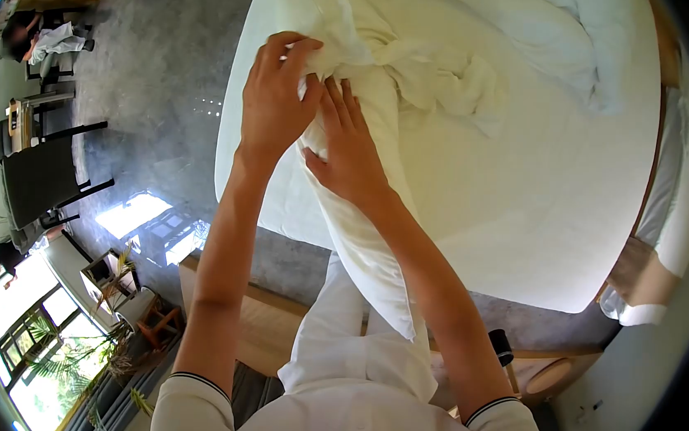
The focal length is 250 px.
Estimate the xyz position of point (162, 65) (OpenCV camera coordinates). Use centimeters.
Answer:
(-117.3, -95.6, 110.0)

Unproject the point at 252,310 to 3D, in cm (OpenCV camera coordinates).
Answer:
(-68.8, 72.9, 173.2)

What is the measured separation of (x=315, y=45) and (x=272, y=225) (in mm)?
609

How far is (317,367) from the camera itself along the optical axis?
524mm

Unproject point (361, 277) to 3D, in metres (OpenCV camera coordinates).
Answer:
(0.032, 0.119, 0.474)

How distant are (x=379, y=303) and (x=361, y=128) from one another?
314 millimetres

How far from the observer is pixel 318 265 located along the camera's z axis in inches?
60.02

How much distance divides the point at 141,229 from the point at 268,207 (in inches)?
81.77

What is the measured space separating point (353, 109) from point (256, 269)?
61.89 inches

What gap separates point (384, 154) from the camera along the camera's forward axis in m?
0.434

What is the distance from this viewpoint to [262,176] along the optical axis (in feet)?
1.013

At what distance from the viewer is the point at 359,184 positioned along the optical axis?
34.5cm

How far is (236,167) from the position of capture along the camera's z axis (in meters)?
0.295

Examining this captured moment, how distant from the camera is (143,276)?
1.927m

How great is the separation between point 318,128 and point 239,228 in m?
0.179

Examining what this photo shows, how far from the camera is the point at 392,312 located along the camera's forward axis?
0.440m

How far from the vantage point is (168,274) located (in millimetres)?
2222

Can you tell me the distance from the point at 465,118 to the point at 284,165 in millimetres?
498
